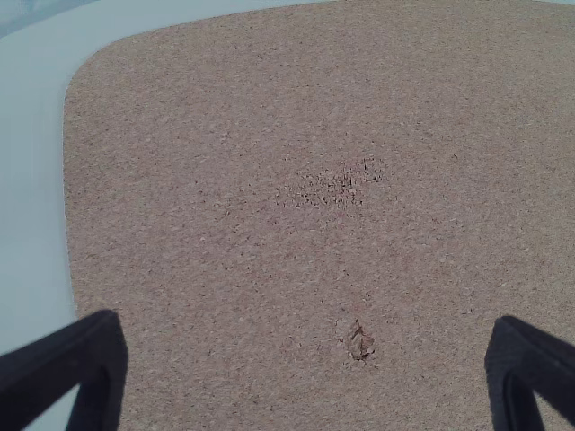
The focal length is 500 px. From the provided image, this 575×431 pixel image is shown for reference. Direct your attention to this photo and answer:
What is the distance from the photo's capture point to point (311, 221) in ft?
0.72

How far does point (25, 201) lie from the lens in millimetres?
214

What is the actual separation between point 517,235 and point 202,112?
0.544ft

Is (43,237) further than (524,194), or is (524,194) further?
(524,194)

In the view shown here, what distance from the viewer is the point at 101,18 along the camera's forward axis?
0.26 metres

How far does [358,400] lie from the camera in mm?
195

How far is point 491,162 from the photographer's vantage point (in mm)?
237

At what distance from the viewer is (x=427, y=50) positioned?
0.26 metres

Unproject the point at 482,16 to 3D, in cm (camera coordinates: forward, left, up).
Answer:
(27.5, -11.1, 13.4)

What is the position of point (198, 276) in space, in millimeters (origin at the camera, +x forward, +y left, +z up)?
(207, 48, -22)

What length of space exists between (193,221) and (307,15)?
0.446ft

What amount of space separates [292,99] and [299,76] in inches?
0.59

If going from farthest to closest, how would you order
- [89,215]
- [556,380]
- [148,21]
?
[148,21] > [89,215] > [556,380]

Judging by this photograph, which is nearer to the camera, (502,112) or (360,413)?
(360,413)

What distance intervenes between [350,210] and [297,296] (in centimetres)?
4.6

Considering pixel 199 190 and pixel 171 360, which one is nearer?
pixel 171 360

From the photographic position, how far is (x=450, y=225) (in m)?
0.22

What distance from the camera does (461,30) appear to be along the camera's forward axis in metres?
0.27

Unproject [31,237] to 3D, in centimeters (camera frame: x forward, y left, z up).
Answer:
(20.8, 13.7, -0.6)

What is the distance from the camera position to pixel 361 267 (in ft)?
0.70

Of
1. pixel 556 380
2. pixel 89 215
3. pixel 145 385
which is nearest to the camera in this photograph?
pixel 556 380

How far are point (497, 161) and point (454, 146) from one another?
0.081 feet

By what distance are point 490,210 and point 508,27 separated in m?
0.14
